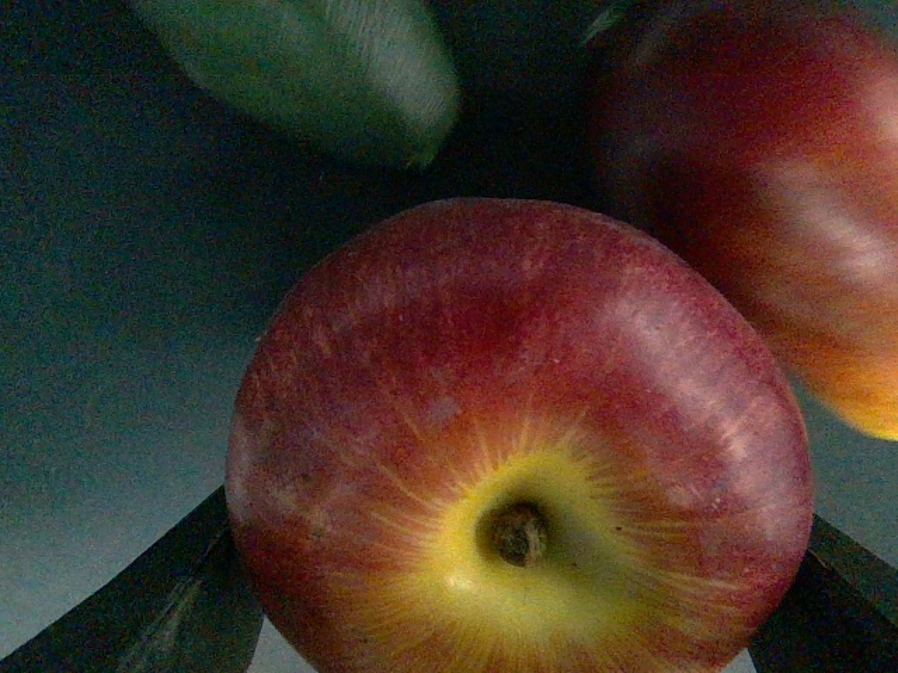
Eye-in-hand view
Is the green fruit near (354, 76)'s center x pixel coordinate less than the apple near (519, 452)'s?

Yes

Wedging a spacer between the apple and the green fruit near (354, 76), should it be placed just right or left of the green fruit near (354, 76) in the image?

Right

